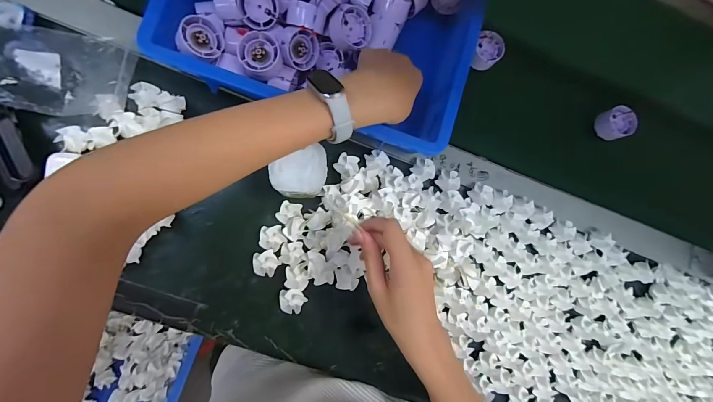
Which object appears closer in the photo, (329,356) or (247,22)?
(247,22)

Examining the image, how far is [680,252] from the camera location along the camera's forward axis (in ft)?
1.589

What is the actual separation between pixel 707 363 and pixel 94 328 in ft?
2.490

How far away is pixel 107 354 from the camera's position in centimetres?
57.9

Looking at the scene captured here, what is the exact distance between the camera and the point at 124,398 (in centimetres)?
57.4

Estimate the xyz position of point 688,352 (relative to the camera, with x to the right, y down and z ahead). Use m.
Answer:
(0.495, 0.225, 0.461)

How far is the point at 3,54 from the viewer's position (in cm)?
35.9

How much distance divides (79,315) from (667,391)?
0.700 meters

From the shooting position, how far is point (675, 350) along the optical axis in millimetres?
460

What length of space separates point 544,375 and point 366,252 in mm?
332

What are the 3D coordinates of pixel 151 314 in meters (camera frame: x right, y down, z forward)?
(-0.254, 0.141, 0.383)

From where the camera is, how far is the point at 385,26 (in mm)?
403

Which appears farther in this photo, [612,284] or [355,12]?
[612,284]

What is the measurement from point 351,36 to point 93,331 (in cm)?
38.0

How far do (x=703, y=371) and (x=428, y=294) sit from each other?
516mm

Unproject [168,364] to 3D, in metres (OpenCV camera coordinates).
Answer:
(-0.341, 0.296, 0.561)

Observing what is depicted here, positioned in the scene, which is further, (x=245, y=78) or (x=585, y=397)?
(x=585, y=397)

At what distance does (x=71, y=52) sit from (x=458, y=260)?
557 mm

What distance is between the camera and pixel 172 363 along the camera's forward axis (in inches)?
22.20

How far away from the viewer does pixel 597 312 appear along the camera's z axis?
0.442m

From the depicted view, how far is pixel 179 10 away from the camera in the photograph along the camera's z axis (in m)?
0.358
